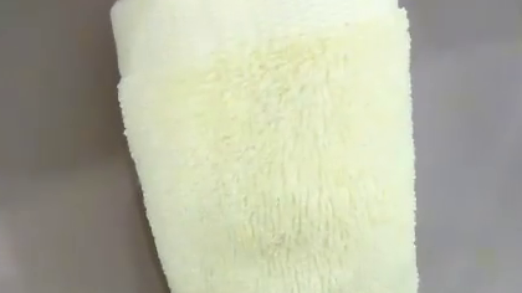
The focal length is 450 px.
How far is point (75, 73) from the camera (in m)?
0.126
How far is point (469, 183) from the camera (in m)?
0.257
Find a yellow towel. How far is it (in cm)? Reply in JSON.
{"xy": [262, 40], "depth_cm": 9.1}
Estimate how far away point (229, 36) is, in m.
0.091
